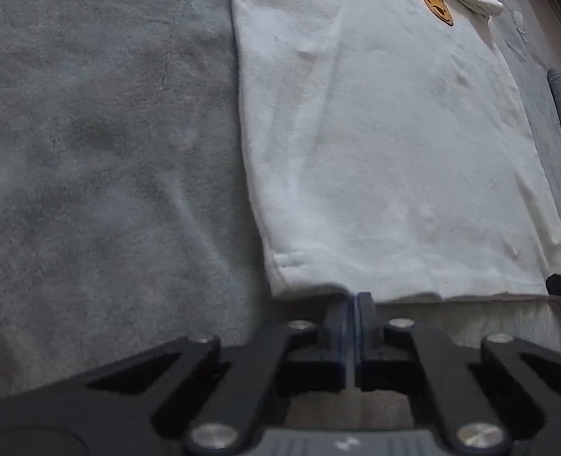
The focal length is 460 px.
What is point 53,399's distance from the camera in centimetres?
6.8

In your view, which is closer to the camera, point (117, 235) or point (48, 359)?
point (48, 359)

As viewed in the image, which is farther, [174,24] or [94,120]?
[174,24]

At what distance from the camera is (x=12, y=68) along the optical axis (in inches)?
4.57

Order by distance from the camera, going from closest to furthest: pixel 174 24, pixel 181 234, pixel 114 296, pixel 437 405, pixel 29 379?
1. pixel 437 405
2. pixel 29 379
3. pixel 114 296
4. pixel 181 234
5. pixel 174 24

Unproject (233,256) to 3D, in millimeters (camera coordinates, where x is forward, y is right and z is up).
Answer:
(152, -16, -10)

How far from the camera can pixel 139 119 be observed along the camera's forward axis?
14.4cm

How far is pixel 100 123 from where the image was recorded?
13.3 centimetres

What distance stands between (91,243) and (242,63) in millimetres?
101

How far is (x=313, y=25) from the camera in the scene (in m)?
0.22

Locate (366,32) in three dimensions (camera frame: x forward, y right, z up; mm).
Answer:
(255, 50, 119)

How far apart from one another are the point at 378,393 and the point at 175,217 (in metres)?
0.10

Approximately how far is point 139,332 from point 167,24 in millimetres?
114

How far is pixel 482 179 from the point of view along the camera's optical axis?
0.30m

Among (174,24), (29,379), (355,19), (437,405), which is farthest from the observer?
(355,19)

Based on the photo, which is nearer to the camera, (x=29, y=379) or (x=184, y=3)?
(x=29, y=379)

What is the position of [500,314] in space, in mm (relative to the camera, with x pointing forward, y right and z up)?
(260, 137, -57)

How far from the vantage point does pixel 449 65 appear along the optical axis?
33.1 cm

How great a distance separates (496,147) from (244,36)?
0.827 feet

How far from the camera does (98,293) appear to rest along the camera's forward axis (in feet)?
0.39

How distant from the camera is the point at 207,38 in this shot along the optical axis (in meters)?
0.17

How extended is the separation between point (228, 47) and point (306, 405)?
0.472 ft

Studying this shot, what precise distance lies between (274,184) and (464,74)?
261 millimetres
